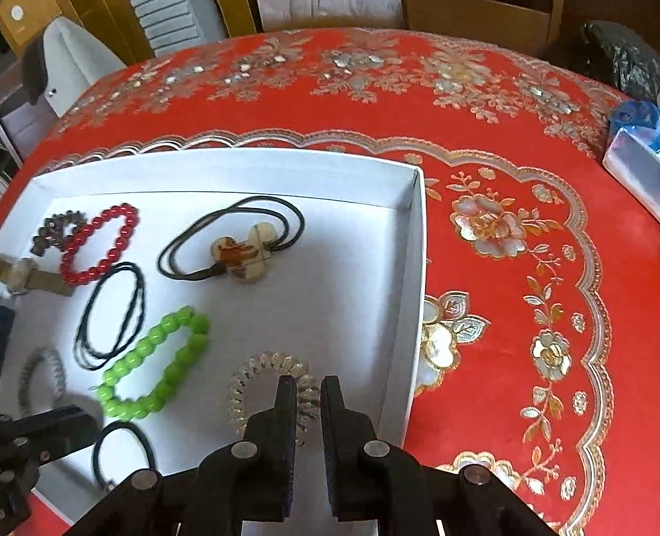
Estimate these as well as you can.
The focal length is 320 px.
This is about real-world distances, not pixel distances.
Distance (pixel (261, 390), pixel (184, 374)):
42 millimeters
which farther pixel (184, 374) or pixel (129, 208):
pixel (129, 208)
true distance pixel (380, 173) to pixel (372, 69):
184 millimeters
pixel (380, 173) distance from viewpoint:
163 millimeters
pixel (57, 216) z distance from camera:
205 millimeters
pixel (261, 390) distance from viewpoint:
134 millimeters
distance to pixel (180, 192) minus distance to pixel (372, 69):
-70 millimeters
